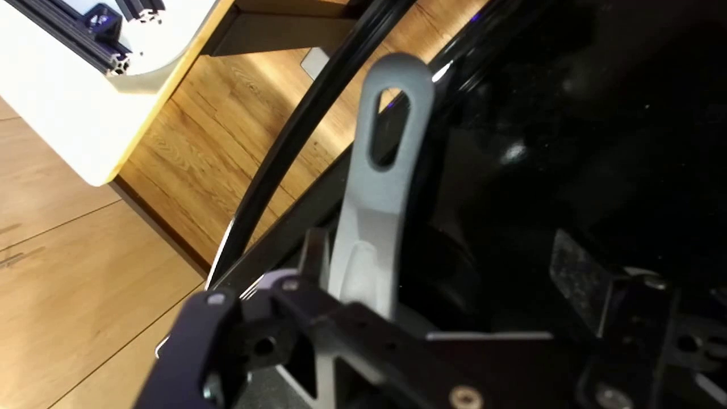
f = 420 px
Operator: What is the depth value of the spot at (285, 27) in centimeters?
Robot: 66.1
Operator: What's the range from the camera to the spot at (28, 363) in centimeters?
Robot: 105.4
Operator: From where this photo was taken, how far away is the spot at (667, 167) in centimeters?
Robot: 22.9
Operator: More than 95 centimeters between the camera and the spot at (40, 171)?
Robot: Yes.
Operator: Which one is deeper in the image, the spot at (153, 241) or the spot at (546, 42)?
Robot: spot at (153, 241)
